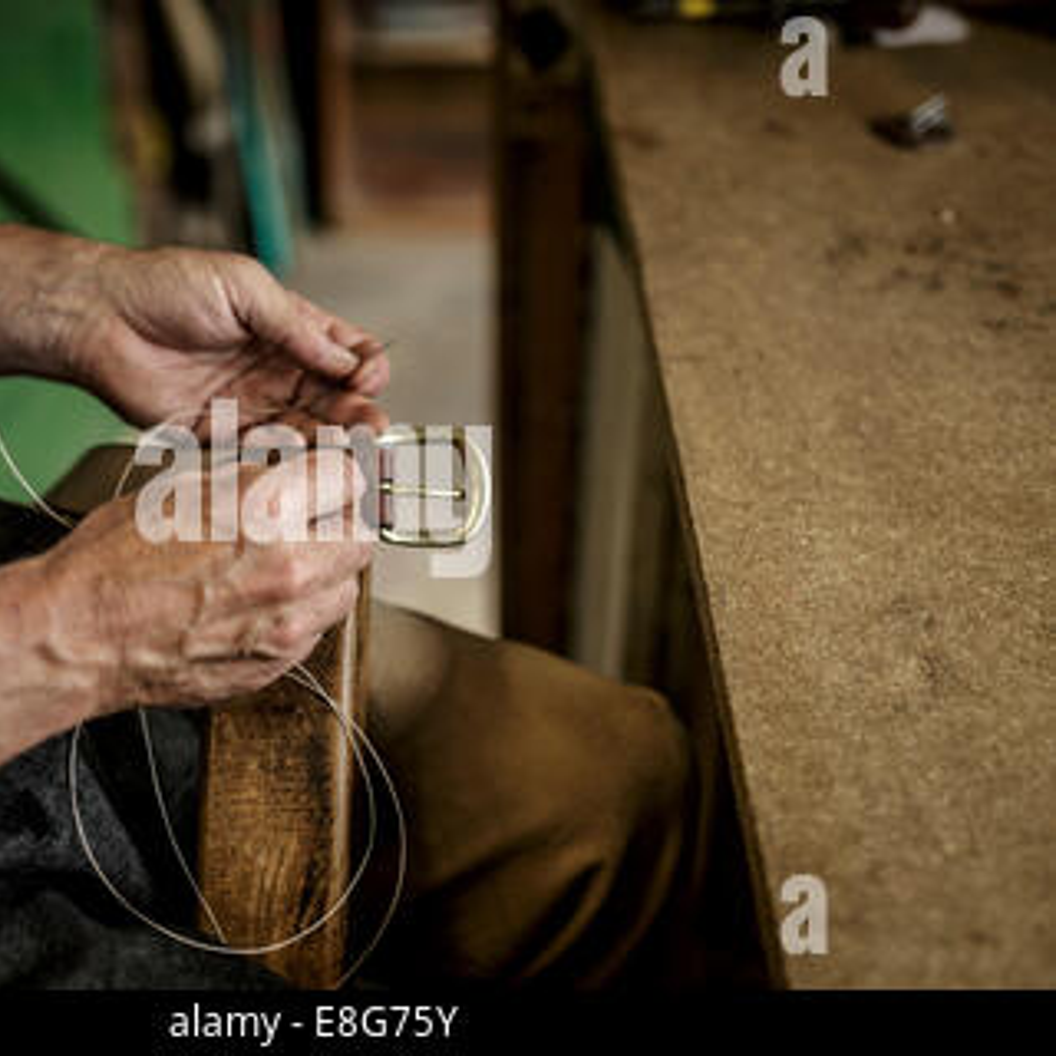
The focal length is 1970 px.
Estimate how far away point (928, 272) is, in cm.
99.6
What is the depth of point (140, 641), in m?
0.79
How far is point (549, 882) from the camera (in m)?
0.96
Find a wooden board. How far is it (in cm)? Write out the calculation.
Pixel: (285, 810)
Edges: (265, 961), (367, 575)
Span in the image = √((367 − 265)² + (961 − 575)²) = 399 px
Real span ≈ 17.1 cm
Depth = focal length × real span / span in the image = 1970 × 17.1 / 399 = 84.4 cm
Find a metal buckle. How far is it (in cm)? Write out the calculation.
Pixel: (420, 490)
Edges: (424, 427), (443, 546)
Span in the image = √((443 − 424)² + (546 − 427)²) = 121 px
Real span ≈ 5.3 cm
Depth = focal length × real span / span in the image = 1970 × 5.3 / 121 = 86.3 cm
